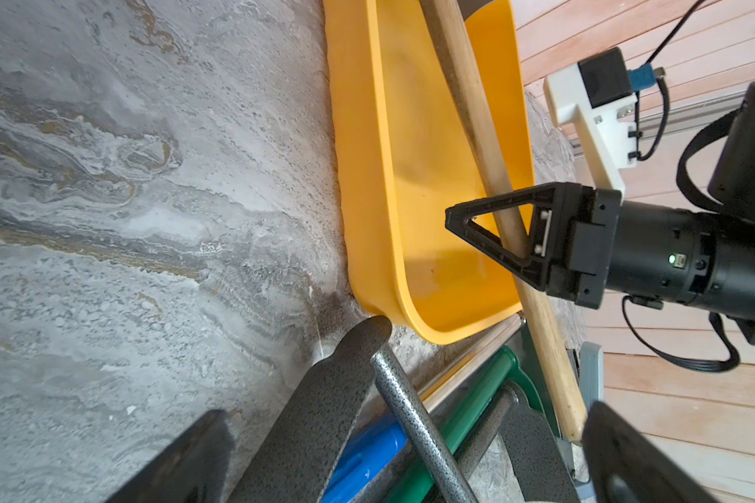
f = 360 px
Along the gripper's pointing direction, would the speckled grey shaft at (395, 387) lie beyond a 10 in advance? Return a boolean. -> false
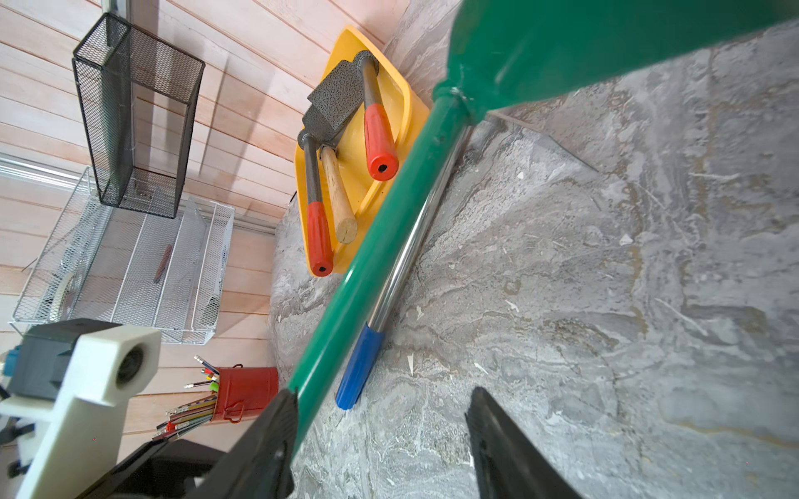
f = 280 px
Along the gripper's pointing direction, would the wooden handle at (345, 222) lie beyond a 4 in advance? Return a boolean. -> true
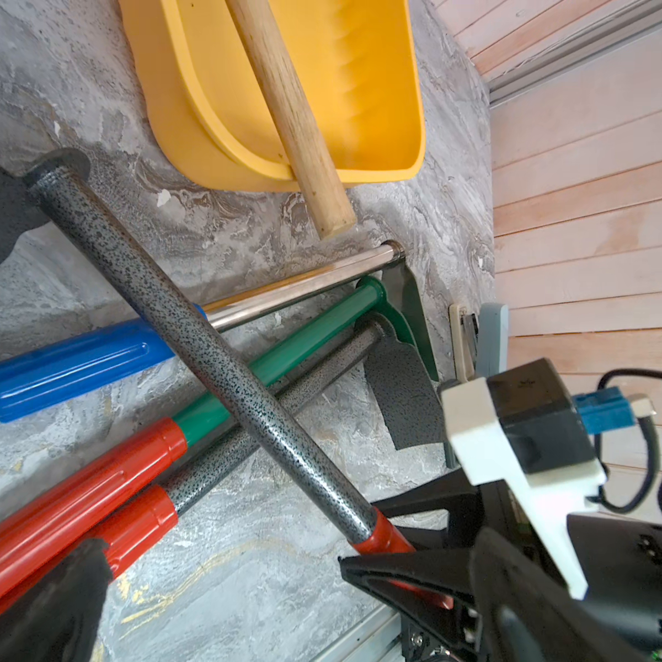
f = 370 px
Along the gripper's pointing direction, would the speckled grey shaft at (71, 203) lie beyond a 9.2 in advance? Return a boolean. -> false
